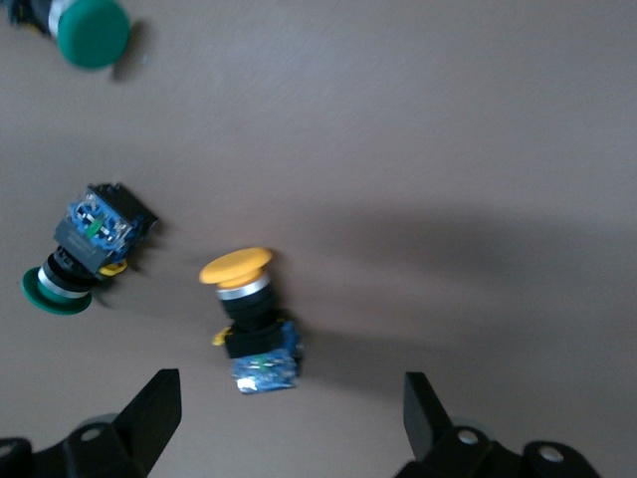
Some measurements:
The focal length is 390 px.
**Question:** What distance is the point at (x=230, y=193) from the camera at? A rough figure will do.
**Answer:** 22cm

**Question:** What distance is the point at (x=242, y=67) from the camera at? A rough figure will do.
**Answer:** 21cm

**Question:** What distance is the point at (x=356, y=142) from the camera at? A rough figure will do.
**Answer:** 21cm

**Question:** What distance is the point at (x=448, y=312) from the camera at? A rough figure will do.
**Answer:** 22cm

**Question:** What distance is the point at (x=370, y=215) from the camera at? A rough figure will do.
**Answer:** 21cm

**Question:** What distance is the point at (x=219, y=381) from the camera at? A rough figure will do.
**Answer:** 25cm

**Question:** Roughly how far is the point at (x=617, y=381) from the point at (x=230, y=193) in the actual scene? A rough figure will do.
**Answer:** 25cm

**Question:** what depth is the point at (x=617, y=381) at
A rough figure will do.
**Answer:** 22cm

